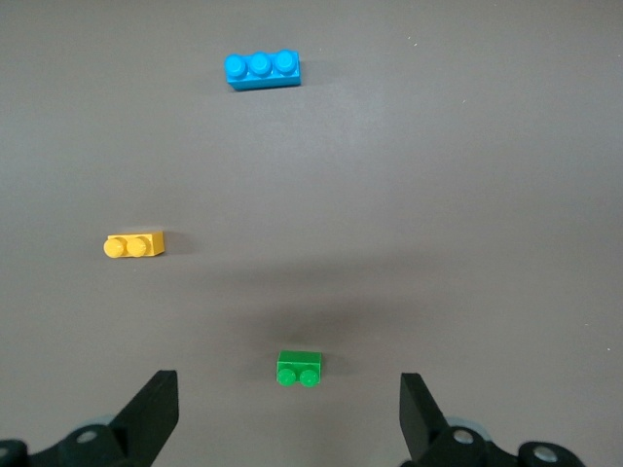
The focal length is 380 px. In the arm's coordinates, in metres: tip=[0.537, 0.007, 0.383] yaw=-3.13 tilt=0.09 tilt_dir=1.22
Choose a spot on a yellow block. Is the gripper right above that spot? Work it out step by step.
Yellow block: at (128, 245)
Going straight down, the gripper lands at: (316, 234)
Offset right in the image ≈ -0.251 m
Offset up in the image ≈ -0.004 m
Image right, in the arm's axes = (cos(yaw), sin(yaw)) = (cos(-3.13), sin(-3.13)) = (-1.000, -0.012)
Image up, in the arm's axes = (-sin(yaw), cos(yaw)) = (0.012, -1.000)
Move = offset right * image right + offset up * image up = -0.251 * (-1.000, -0.012) + (-0.004) * (0.012, -1.000) = (0.251, 0.007) m
Goal = tip + move = (0.537, 0.007) + (0.251, 0.007) = (0.788, 0.014) m
Distance to move = sqrt(0.251^2 + 0.007^2) = 0.251 m
Lined up (within 0.02 m)? 0.251 >= 0.02, so no
